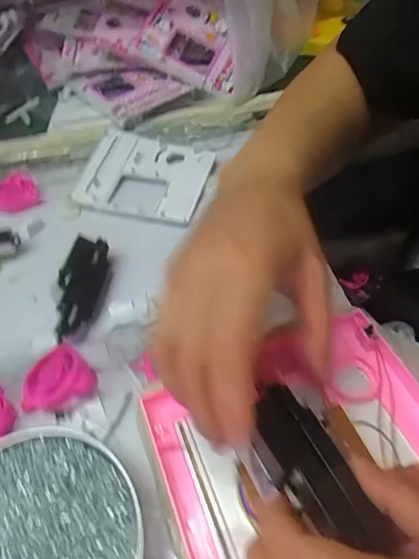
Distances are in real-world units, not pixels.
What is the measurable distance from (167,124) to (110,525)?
0.44 meters

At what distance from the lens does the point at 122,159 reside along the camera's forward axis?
48.1cm

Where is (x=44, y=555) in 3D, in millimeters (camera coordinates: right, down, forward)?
(-96, 160, 248)

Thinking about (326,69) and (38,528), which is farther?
(326,69)

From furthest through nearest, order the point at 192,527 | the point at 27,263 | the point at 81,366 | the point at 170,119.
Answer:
the point at 170,119, the point at 27,263, the point at 81,366, the point at 192,527

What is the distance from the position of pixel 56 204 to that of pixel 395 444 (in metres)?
0.39

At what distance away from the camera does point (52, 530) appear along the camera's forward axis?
10.04 inches

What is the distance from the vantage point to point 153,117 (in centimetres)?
53.7

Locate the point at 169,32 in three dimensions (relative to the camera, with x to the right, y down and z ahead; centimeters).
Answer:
(-5.2, -32.0, 55.4)

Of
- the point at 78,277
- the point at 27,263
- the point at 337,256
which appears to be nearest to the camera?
the point at 78,277

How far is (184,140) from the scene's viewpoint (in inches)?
20.01

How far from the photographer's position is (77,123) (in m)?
0.54

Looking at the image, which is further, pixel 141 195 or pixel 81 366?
pixel 141 195

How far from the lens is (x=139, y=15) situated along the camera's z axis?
587 millimetres

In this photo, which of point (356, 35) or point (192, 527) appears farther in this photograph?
point (356, 35)

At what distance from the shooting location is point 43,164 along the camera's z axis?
514mm

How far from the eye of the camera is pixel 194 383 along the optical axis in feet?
0.69

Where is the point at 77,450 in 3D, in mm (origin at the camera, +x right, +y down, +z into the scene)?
(-85, 111, 276)

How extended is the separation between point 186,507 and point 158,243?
0.25 metres

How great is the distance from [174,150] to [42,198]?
0.16 meters

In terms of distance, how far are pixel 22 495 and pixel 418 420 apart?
0.815ft

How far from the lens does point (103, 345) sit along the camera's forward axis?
13.58 inches

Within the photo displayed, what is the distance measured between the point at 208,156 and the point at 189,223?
0.335 feet
